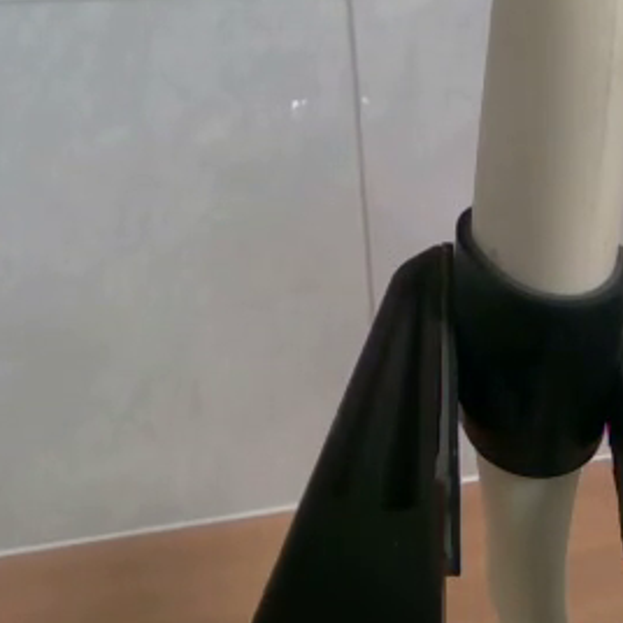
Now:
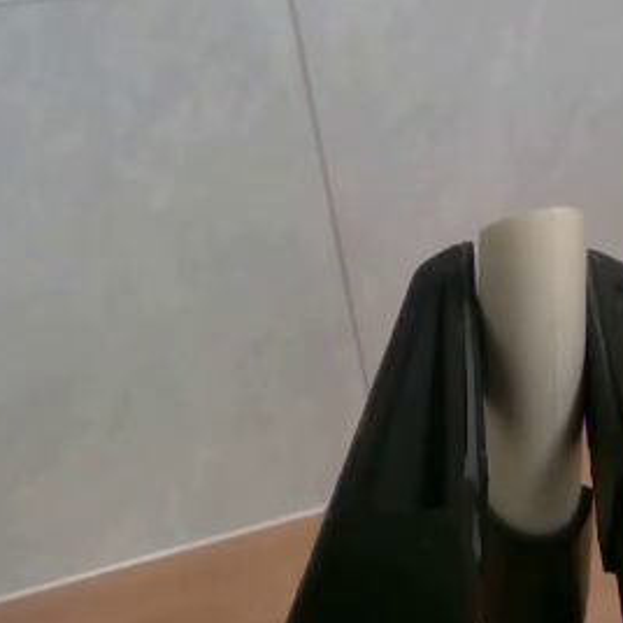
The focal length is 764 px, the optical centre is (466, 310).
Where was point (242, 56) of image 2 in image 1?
[295, 71]
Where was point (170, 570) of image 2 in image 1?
[171, 547]
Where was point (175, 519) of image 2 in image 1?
[179, 496]
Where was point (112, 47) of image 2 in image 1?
[167, 50]
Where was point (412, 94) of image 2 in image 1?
[459, 122]
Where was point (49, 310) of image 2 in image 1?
[80, 293]
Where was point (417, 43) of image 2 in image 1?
[470, 73]
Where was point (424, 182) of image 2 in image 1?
[459, 208]
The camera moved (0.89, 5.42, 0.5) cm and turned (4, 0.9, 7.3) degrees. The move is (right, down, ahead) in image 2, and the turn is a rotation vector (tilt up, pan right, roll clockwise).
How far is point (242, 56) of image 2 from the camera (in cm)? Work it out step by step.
In image 1: (295, 71)
Lens distortion: small
Without the rotation = (295, 71) rotated by (-4, -0.9, -7.3) degrees = (260, 151)
Disparity in y = 151 - 56 = 95 px
Pixels from centre = 151 - 310 = -159 px
Depth = (focal length × move down - pixels from centre × move ahead) / disparity = (764 × 5.42 - (-159) × 0.5) / 95 = (4140.88 - (-79.5)) / 95 = 4220.38 / 95 = 44.4 cm
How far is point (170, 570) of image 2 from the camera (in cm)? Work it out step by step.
In image 1: (171, 547)
Lens distortion: small
Without the rotation = (171, 547) rotated by (-4, -0.9, -7.3) degrees = (186, 646)
Disparity in y = 646 - 570 = 76 px
Pixels from centre = 646 - 310 = 336 px
Depth = (focal length × move down - pixels from centre × move ahead) / disparity = (764 × 5.42 - 336 × 0.5) / 76 = (4140.88 - 168) / 76 = 3972.88 / 76 = 52.3 cm
